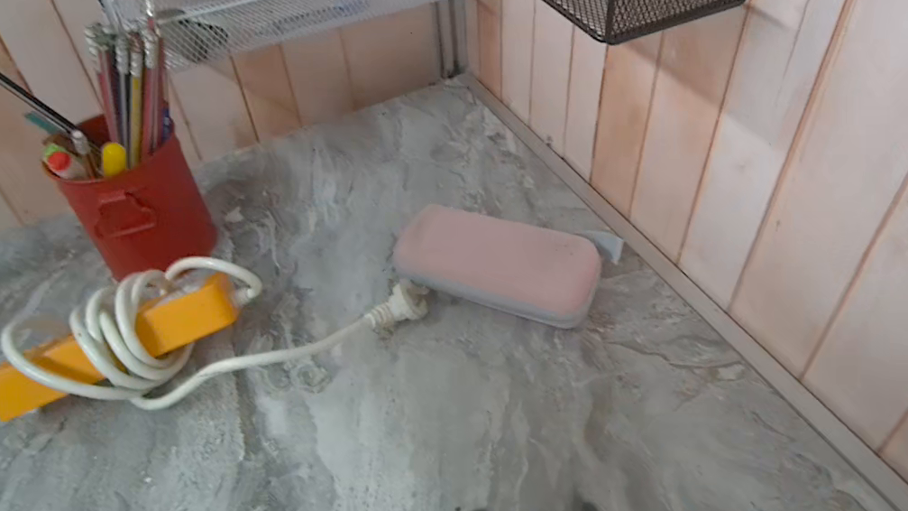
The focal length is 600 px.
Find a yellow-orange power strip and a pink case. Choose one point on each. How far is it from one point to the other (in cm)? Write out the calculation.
Yellow-orange power strip: pixel (185, 315), depth ≈ 43.5 cm
Pink case: pixel (527, 270), depth ≈ 49.7 cm
Difference across the image ≈ 24.6 cm
Depth difference = 49.7 - 43.5 = 6.2 cm
Total distance = √(difference across the image² + depth difference²) = √(24.6² + 6.2²) = 25.4 cm
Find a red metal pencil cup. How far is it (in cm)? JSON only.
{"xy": [142, 214], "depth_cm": 48.6}
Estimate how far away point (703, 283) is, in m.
0.56
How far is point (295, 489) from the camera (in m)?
0.41
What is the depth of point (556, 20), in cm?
63.1
